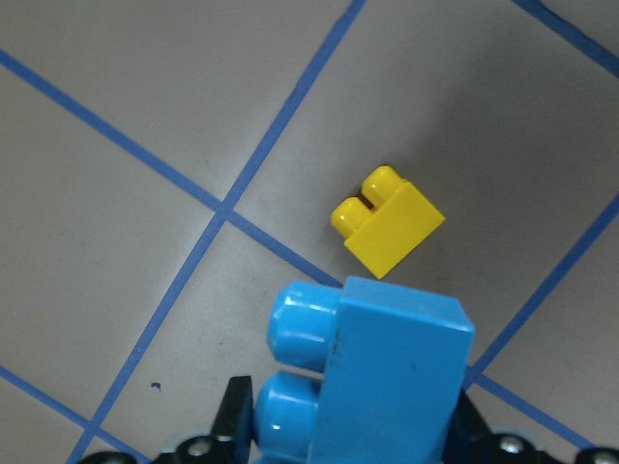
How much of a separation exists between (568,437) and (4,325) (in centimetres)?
48.8

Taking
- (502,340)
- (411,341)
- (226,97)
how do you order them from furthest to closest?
(502,340), (226,97), (411,341)

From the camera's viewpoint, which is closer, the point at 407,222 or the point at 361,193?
the point at 407,222

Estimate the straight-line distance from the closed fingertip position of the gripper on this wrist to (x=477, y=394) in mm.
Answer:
253

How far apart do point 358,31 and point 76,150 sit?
0.763 ft

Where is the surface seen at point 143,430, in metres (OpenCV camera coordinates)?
(-0.150, 0.176, 0.400)

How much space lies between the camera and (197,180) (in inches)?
13.72

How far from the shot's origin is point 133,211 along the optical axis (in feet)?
1.174

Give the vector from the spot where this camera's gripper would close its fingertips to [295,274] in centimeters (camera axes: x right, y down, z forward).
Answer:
(-2.6, -2.5, 19.8)

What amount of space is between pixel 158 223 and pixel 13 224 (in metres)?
0.123

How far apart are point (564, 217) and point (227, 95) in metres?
0.266

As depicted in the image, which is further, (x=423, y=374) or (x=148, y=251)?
(x=148, y=251)

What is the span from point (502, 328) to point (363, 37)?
24.5cm

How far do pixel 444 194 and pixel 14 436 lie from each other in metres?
0.439

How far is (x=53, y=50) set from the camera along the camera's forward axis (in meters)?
0.336

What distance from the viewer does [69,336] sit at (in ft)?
1.266

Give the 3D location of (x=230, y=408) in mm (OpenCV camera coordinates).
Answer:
(-23, 48, 124)

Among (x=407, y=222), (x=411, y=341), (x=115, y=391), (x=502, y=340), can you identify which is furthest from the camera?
(x=115, y=391)

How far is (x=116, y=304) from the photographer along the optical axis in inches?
14.80

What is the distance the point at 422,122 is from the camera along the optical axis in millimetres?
326

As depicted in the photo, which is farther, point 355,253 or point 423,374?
point 355,253

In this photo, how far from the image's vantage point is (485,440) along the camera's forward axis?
0.349ft

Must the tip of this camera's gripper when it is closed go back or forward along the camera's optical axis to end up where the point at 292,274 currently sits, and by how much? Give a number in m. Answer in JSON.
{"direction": "forward", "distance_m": 0.199}

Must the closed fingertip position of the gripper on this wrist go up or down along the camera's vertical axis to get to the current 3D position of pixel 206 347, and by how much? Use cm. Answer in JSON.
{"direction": "down", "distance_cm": 3.8}

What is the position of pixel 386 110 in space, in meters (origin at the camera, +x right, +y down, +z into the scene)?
(0.054, -0.090, 0.327)

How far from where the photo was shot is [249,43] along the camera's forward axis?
1.063ft

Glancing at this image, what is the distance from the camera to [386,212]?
31.1 centimetres
